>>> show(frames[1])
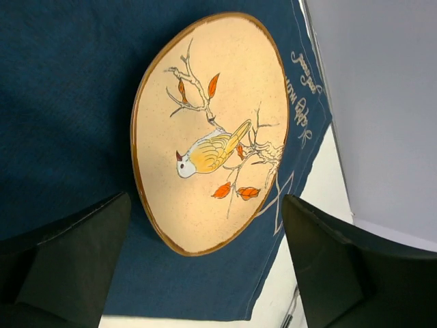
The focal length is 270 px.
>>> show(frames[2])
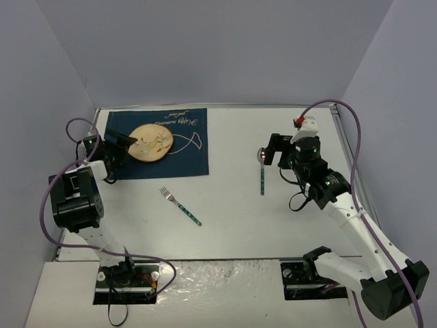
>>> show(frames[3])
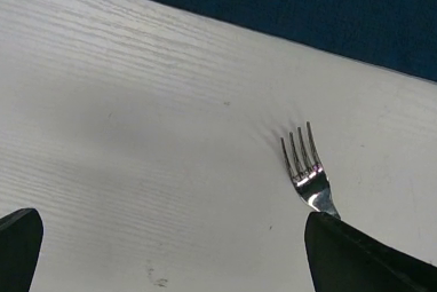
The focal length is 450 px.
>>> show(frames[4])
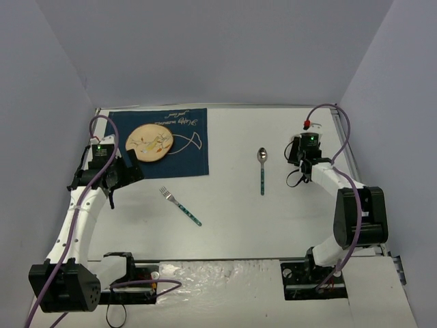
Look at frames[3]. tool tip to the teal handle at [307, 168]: 7.1 inches
